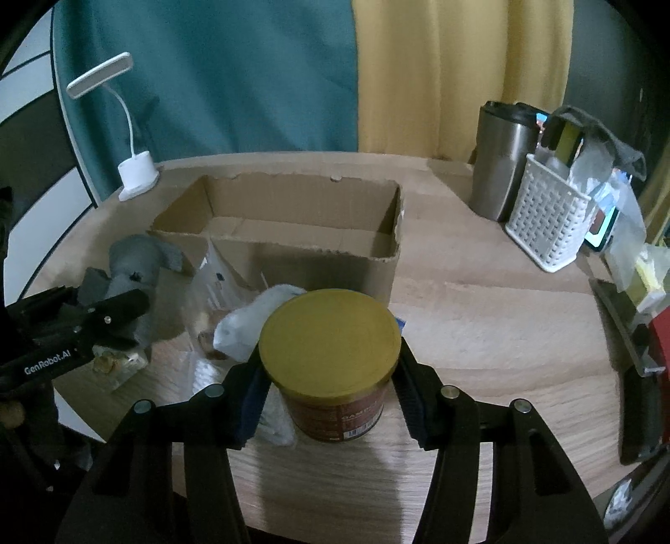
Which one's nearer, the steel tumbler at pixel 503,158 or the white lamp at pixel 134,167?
the steel tumbler
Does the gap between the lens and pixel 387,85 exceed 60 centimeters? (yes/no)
no
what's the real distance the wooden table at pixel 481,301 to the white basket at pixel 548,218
14 centimeters
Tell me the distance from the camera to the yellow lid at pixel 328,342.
9 centimeters
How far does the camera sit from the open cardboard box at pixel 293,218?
31 centimeters
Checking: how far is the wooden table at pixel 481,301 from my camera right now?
23 centimeters
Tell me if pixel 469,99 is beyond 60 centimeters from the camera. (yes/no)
no
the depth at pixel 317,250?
18 centimeters
